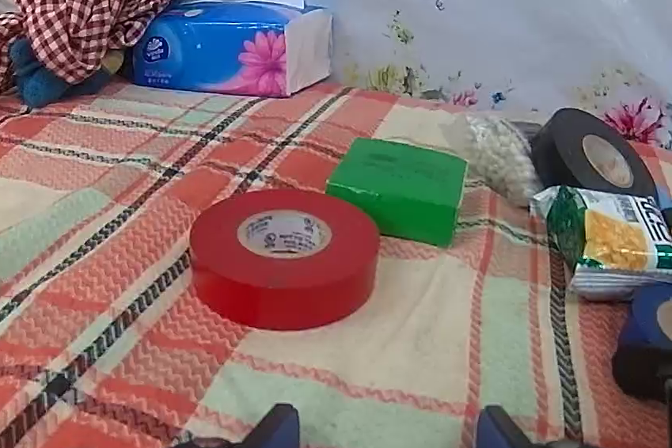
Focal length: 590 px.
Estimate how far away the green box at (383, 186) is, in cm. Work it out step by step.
Real span ≈ 5.8 cm
Opposite edges: (331, 175), (460, 203)
Span in the image = √((460 - 331)² + (203 - 175)²) = 132 px
Depth = focal length × real span / span in the image = 590 × 5.8 / 132 = 25.9 cm
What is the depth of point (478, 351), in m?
0.20
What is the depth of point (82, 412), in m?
0.15
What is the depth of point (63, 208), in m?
0.24
